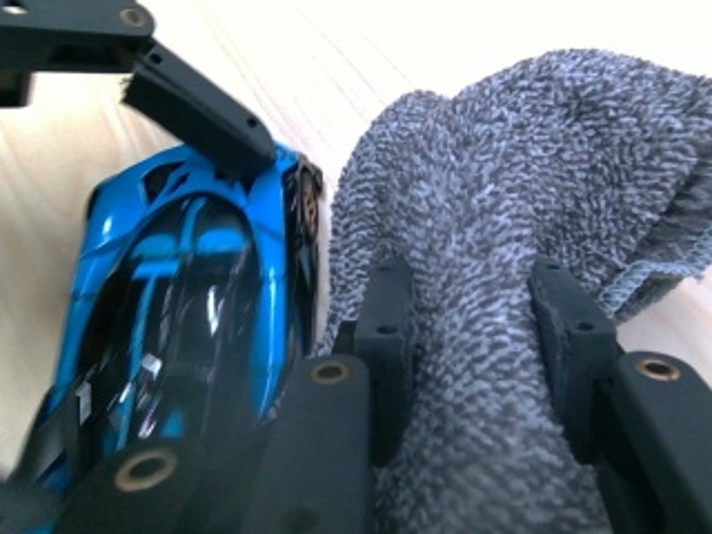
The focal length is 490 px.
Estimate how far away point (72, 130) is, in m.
0.192
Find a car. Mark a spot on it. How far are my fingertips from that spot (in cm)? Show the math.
Where the fingertips would meet: at (462, 294), depth ≈ 11.2 cm
Car: at (190, 325), depth ≈ 11.6 cm
Ahead = object depth - fingertip depth = 11.6 - 11.2 = 0.4 cm
Right of the fingertips ≈ -6.5 cm
Down from the fingertips ≈ 0.8 cm
Distance = √(ahead² + right² + down²) = √(0.4² + (-6.5)² + 0.8²) = 6.6 cm
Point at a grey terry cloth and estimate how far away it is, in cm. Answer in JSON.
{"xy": [577, 163], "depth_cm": 10.3}
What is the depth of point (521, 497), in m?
0.067
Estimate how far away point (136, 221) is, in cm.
14.2
